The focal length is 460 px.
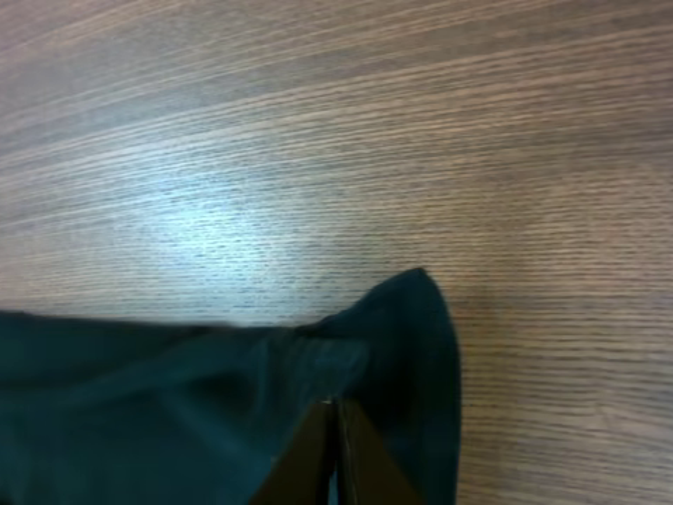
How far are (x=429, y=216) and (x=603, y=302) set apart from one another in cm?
7.1

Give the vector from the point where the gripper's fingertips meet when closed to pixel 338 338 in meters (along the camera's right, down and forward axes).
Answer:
(0.002, 0.004, 0.107)

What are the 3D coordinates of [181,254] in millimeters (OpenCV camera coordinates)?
(-80, 1, 234)

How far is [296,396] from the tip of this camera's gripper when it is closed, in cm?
11.9

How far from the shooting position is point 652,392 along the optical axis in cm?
16.1

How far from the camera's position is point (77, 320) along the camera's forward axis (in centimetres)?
26.1

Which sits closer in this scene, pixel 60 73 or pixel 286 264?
pixel 286 264

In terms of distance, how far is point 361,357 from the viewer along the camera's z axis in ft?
0.648

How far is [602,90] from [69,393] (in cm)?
30.5

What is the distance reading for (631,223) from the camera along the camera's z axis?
0.162 meters

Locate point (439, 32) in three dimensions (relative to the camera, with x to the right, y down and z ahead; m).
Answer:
(0.042, -0.090, 0.185)

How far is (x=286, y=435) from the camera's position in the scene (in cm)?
21.1

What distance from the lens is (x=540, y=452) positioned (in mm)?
174

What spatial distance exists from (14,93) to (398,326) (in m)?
0.274

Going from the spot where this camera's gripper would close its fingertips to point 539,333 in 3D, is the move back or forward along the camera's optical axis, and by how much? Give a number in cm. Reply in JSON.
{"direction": "forward", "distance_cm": 7.9}

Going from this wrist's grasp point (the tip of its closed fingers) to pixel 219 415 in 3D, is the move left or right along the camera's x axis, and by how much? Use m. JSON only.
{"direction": "left", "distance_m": 0.057}

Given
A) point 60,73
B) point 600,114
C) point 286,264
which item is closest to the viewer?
point 600,114

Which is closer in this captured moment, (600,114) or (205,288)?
(600,114)

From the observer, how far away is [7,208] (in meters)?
0.282

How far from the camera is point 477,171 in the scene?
18.1 cm

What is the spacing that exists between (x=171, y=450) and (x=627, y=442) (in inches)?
8.23

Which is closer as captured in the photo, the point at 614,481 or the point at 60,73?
the point at 614,481

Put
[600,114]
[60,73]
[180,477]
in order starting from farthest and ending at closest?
[60,73] > [180,477] > [600,114]

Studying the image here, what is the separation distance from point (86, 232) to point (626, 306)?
266 millimetres

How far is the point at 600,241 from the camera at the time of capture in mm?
166

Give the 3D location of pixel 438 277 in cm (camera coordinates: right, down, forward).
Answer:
(4.2, 1.0, 18.7)

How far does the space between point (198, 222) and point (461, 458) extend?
0.163 meters
